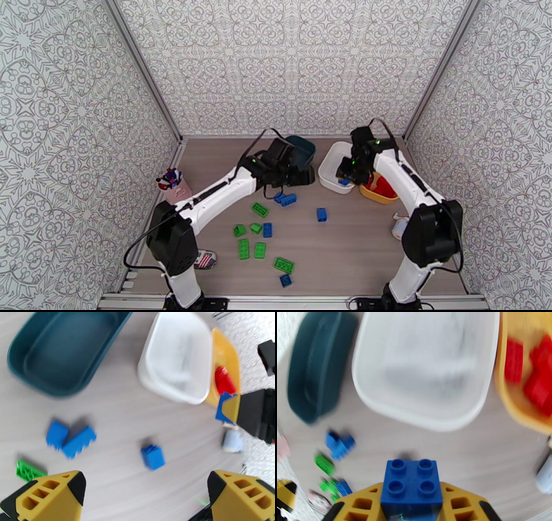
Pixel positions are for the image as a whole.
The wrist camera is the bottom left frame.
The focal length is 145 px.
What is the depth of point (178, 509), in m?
0.33
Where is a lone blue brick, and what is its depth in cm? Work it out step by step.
Pixel: (152, 457)
Edges: (143, 461), (162, 452)
Apparent span = √((162 − 143)² + (461 − 452)²) = 21 px
True span ≈ 4.1 cm
Distance from the camera = focal length × true span / apparent span = 145 × 4.1 / 21 = 28.3 cm
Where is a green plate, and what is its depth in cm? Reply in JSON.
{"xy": [29, 470], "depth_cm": 17.0}
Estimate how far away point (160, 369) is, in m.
0.32
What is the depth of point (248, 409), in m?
0.13
